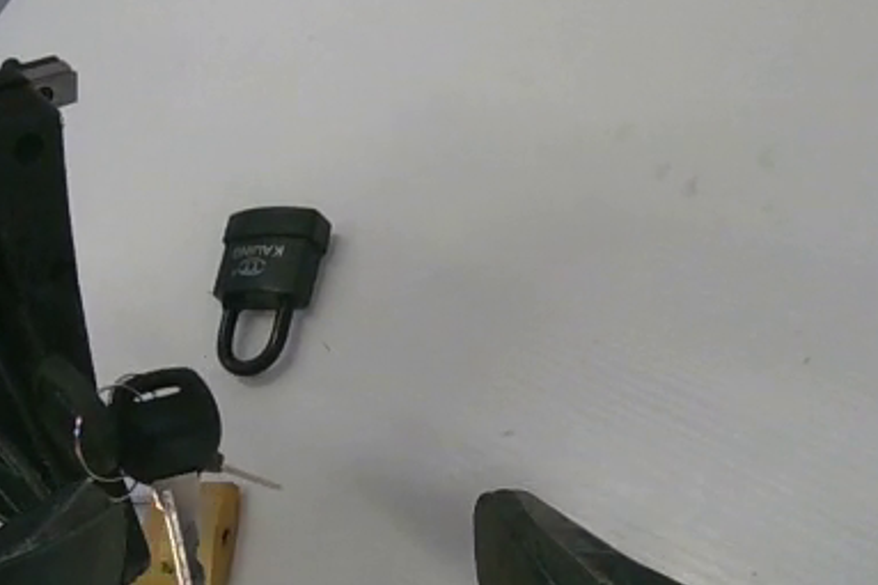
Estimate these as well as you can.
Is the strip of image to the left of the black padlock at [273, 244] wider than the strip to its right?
no
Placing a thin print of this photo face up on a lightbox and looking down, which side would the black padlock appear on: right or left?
left
